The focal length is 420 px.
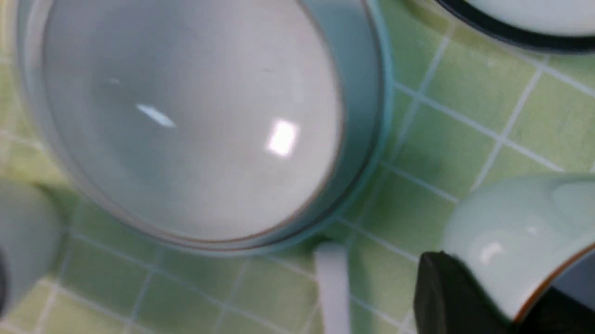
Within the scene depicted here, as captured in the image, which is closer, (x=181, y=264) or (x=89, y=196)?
(x=89, y=196)

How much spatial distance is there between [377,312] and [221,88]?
0.147 m

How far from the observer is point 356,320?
9.38 inches

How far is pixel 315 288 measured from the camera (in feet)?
0.771

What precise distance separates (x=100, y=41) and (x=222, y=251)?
12.0 cm

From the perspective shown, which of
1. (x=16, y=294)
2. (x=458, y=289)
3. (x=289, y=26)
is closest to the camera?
(x=458, y=289)

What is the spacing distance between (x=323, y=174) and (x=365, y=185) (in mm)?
28

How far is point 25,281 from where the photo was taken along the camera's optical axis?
0.215m

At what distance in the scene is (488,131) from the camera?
0.205 m

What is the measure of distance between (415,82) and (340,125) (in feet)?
0.142

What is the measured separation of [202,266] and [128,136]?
0.081 metres

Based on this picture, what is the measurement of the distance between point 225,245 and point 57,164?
0.327ft

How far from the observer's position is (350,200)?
21.9cm

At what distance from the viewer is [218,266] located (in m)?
0.235

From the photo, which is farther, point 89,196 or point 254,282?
point 254,282

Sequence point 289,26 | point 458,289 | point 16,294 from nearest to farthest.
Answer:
point 458,289 → point 289,26 → point 16,294

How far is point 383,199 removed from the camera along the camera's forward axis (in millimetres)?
218

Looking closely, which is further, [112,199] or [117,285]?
[117,285]

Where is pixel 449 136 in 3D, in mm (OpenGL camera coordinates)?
(70, 19, -207)

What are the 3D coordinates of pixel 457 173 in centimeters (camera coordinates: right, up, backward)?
(7.6, 0.1, -21.2)

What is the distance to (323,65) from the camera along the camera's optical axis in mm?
187

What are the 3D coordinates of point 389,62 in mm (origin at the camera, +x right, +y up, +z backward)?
(39, 53, -198)

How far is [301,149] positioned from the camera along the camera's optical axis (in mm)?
201
